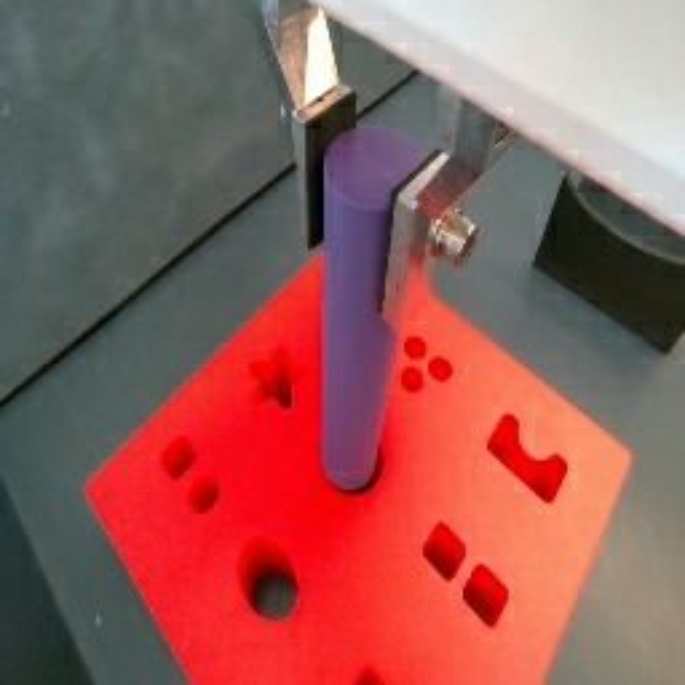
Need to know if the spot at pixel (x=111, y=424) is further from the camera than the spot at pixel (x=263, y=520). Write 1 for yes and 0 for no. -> 1
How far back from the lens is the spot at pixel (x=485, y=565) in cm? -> About 21.7 cm.
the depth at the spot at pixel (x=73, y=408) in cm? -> The depth is 32.7 cm.
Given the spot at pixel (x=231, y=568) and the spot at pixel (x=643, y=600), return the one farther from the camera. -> the spot at pixel (x=643, y=600)
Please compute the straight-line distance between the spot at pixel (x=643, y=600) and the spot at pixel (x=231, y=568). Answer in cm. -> Approximately 24.8 cm.
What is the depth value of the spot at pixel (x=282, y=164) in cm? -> 45.3 cm or so.
